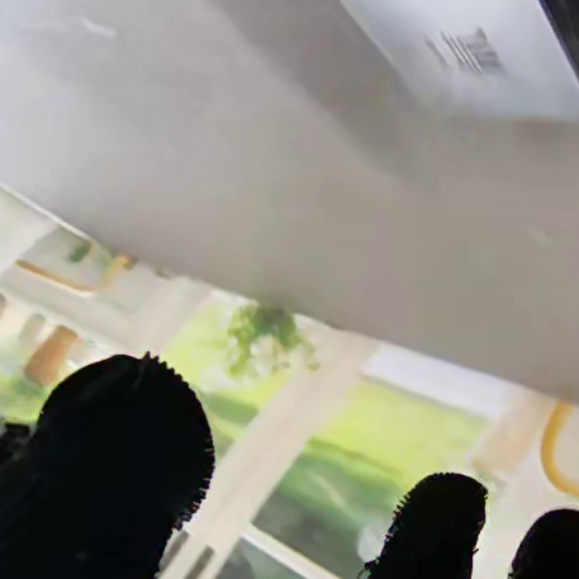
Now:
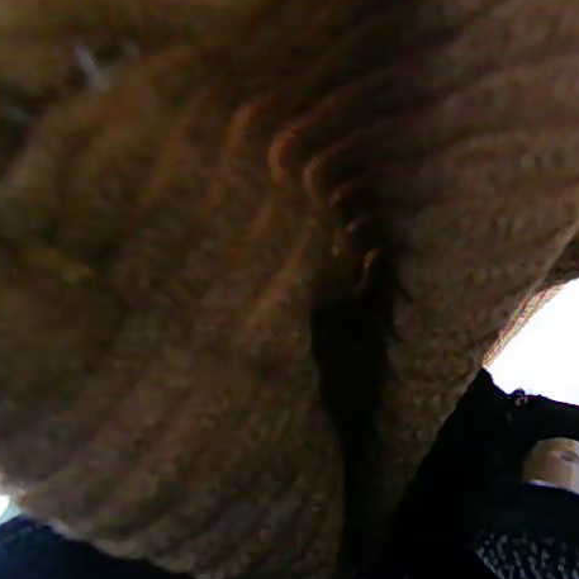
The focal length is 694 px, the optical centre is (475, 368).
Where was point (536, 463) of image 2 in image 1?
out of view
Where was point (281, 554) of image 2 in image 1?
out of view
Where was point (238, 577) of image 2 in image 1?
out of view
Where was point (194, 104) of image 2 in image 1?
out of view
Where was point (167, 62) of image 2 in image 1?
out of view
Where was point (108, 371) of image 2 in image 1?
out of view
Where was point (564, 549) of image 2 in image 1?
out of view
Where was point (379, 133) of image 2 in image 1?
out of view
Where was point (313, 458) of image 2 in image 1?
out of view
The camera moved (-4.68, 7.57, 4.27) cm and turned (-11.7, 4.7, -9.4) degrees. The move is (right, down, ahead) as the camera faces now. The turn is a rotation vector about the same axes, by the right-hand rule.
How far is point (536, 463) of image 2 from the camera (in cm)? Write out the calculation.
Same point in image 1: out of view, so can't triangulate
Depth by eye ≈ 10.7 cm
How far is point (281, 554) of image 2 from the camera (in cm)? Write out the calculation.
Same point in image 1: out of view, so can't triangulate
Depth by eye ≈ 9.6 cm
